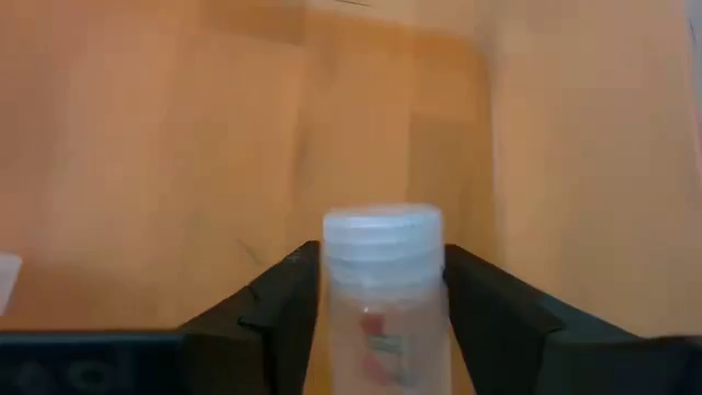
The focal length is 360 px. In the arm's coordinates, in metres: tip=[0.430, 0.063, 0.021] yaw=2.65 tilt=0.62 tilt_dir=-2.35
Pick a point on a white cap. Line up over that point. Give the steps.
White cap: at (382, 288)
Where the gripper would land: (386, 262)
Offset right in the image ~ -0.006 m
Offset up in the image ~ -0.008 m
Image right, in the arm's axes = (cos(yaw), sin(yaw)) = (cos(2.65), sin(2.65)) = (-0.882, 0.472)
Image up, in the arm's axes = (-sin(yaw), cos(yaw)) = (-0.472, -0.882)
Move = offset right * image right + offset up * image up = -0.006 * (-0.882, 0.472) + (-0.008) * (-0.472, -0.882) = (0.009, 0.004) m
New position = tip + move = (0.430, 0.063) + (0.009, 0.004) = (0.439, 0.067) m
Length of the move = sqrt(0.009**2 + 0.004**2) = 0.010 m
Already lined up (within 0.02 m)? 0.010 < 0.02, so yes
